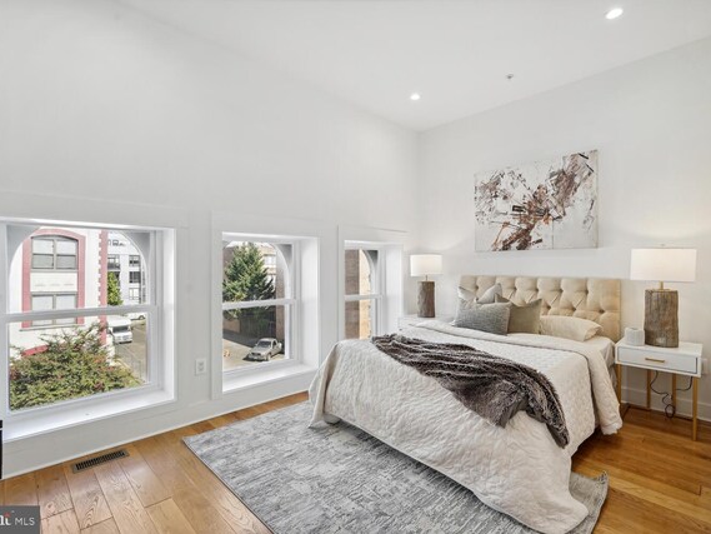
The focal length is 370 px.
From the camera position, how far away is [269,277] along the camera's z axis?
142 inches

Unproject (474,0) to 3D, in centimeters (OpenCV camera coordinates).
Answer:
(77, -172, 240)

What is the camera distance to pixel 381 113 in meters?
4.12

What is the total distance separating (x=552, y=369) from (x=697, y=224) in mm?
1838

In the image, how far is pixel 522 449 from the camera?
1719mm

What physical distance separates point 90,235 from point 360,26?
2414mm

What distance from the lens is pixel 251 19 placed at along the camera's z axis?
259cm

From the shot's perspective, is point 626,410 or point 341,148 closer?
point 626,410

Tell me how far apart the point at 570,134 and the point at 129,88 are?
144 inches

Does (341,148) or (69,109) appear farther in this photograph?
(341,148)

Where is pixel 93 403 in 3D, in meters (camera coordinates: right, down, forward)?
(-1.84, 0.96, 2.60)

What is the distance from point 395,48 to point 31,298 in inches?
122

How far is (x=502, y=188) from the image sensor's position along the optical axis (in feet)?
12.7

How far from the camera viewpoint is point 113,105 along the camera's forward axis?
2.41m

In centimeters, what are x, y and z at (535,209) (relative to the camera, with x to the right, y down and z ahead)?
(176, -56, 364)

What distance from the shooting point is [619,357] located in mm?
2760

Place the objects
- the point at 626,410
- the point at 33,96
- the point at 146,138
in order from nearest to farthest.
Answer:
the point at 33,96 → the point at 146,138 → the point at 626,410

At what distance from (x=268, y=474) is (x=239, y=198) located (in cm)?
201

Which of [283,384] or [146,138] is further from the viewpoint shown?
[283,384]

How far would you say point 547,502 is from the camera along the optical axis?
5.42 feet

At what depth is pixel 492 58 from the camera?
3054mm

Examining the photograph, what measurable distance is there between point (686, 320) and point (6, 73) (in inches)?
191

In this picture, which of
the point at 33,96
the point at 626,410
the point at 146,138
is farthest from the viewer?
the point at 626,410
